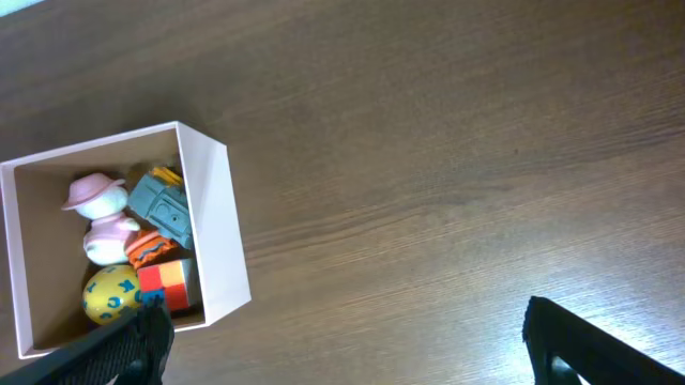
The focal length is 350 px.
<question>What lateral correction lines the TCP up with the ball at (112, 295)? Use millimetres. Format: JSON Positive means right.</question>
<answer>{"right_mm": -234}</answer>
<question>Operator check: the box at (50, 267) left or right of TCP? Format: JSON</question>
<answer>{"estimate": "left"}</answer>
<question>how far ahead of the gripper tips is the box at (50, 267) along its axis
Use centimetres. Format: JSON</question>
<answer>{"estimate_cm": 22.0}</answer>
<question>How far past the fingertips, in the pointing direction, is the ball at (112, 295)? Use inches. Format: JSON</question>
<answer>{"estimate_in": 8.0}</answer>
